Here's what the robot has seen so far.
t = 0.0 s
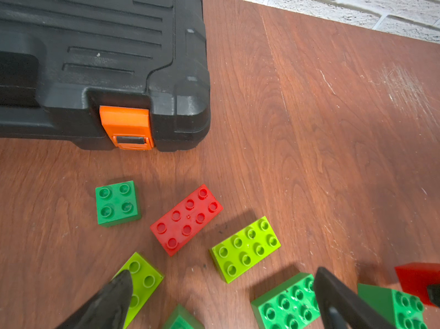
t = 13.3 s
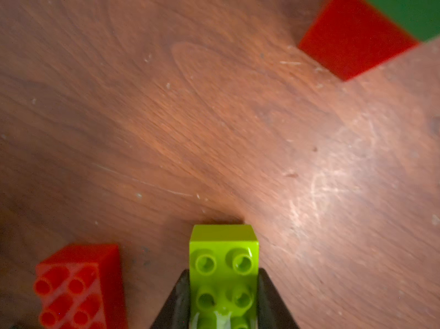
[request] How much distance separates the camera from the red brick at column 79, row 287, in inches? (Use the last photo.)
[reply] 3.8 in
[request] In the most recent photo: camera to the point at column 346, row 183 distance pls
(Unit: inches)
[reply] 4.1 in
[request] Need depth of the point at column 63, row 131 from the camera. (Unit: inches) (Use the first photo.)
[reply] 6.2 in
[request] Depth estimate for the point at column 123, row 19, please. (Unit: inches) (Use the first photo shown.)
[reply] 6.9 in
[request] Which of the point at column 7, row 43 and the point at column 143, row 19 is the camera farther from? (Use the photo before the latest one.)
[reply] the point at column 143, row 19
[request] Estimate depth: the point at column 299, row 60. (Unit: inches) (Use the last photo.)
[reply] 3.8 in
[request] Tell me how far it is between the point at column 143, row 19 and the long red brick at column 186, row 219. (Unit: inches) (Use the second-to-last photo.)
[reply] 7.2 in
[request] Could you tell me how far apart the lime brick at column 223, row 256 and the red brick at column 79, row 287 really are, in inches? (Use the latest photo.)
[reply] 3.2 in
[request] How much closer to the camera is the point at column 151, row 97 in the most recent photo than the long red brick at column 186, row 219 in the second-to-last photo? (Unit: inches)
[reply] 2.9 in
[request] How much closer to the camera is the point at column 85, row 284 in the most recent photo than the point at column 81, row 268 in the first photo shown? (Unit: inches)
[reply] 2.7 in
